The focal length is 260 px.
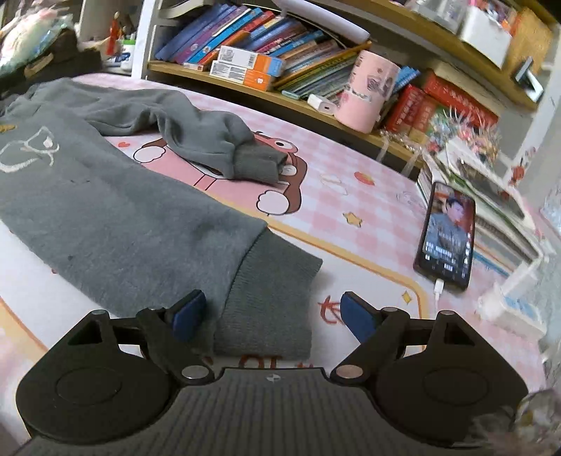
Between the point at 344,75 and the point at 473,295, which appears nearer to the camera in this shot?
the point at 473,295

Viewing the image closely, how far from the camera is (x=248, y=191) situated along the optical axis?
26.9 cm

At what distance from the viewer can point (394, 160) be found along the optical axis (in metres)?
0.494

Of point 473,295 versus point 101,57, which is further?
point 101,57

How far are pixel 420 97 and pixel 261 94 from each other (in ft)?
1.201

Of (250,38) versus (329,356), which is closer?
(329,356)

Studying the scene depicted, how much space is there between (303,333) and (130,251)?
4.34 inches

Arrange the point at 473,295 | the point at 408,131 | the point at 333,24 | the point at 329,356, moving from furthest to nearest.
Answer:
the point at 408,131 > the point at 333,24 > the point at 473,295 > the point at 329,356

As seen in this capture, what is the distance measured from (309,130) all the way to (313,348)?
1.595 feet

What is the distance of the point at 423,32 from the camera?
351 mm

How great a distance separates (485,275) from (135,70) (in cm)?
85.7

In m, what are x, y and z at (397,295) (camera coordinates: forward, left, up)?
(0.216, -0.116, -0.057)

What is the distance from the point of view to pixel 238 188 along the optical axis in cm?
26.8

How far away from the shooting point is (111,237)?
143mm

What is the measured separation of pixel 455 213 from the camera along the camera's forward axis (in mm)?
279

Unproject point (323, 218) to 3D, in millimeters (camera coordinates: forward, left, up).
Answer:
(271, -55, 15)

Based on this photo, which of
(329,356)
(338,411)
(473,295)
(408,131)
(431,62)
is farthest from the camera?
(408,131)

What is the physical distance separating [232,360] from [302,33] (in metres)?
0.603

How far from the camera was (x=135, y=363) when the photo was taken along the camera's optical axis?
0.178 ft

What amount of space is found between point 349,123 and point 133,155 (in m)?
0.392

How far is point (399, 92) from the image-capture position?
18.35 inches

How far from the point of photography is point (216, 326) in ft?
0.401

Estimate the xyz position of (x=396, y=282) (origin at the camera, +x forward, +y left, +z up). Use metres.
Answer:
(0.229, -0.121, -0.048)
